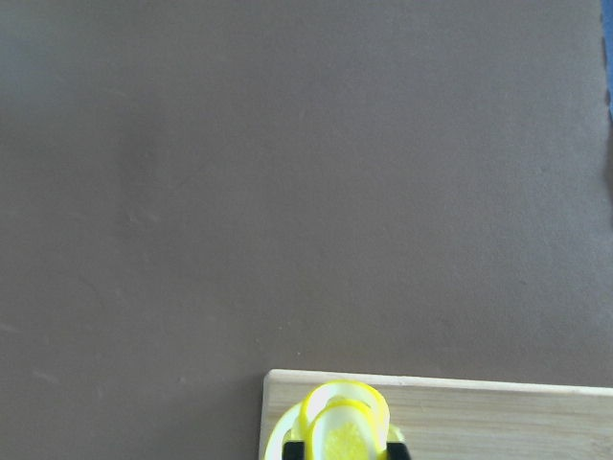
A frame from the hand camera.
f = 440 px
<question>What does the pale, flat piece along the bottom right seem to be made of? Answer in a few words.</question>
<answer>Light-coloured wood</answer>
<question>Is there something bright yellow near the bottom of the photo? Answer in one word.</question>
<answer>Yes</answer>
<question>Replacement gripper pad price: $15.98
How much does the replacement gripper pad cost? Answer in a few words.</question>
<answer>$15.98</answer>
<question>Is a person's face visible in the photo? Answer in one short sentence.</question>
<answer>No, there is no face in view.</answer>
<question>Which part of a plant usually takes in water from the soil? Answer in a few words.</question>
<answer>The roots</answer>
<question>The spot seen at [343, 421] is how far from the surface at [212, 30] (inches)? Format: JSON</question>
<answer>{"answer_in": 8.8}</answer>
